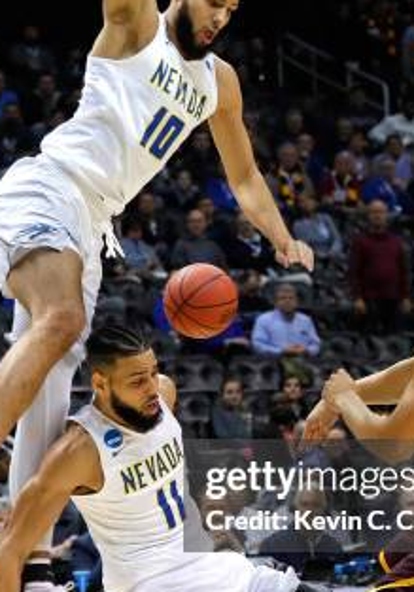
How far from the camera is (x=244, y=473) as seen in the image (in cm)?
1306

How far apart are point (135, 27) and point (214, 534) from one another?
18.6 feet

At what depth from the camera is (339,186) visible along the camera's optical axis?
18.4 m

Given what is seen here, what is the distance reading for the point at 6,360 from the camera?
20.8 feet

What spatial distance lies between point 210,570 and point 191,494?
576 cm

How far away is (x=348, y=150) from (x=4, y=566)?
1300 centimetres

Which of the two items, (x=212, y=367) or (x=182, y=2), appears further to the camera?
(x=212, y=367)

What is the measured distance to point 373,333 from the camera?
16.4 metres

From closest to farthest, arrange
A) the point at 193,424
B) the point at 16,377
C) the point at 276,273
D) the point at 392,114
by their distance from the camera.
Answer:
the point at 16,377 → the point at 193,424 → the point at 276,273 → the point at 392,114

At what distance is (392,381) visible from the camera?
7457mm

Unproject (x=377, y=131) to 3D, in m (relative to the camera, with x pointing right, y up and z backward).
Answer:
(1.73, 1.68, -20.14)

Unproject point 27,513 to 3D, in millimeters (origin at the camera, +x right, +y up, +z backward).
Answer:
(-587, -710, -6486)

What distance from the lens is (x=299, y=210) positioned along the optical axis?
687 inches

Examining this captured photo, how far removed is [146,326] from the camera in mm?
15194

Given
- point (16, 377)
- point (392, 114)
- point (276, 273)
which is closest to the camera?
point (16, 377)

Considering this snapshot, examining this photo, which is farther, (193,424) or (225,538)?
(193,424)

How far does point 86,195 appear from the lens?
6.84m

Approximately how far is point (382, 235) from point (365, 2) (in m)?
6.80

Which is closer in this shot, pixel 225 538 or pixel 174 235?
pixel 225 538

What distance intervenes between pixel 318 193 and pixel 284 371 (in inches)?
166

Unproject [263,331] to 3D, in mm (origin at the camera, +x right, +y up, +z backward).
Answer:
(438, -277, -15290)

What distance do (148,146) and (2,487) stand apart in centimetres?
732

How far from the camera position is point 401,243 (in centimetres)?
1651
